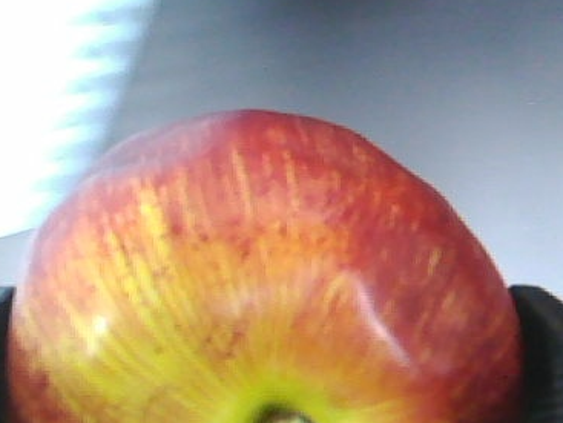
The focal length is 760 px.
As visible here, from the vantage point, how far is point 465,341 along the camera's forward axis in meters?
0.10

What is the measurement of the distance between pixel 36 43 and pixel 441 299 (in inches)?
8.92

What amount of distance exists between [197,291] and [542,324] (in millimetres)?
47

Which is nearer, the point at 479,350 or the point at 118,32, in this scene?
the point at 479,350

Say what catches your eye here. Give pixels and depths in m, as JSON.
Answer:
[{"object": "held apple", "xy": [263, 318], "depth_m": 0.096}]

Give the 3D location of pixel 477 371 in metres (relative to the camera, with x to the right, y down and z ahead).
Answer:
(0.026, 0.021, 0.103)

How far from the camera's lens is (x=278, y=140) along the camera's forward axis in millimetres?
108

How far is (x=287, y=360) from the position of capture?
9.7 cm

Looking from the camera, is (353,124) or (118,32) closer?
(118,32)

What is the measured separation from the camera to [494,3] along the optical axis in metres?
0.30

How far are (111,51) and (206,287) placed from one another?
0.685ft

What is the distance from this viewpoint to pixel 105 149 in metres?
0.31

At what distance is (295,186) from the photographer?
4.04 inches

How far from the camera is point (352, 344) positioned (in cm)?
9.7

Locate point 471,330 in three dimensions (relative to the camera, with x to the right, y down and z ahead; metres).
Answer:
(0.025, 0.016, 0.103)

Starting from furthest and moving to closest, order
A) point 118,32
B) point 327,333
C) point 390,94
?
1. point 390,94
2. point 118,32
3. point 327,333

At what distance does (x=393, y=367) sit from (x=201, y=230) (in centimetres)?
3.0

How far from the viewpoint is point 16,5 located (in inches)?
10.95
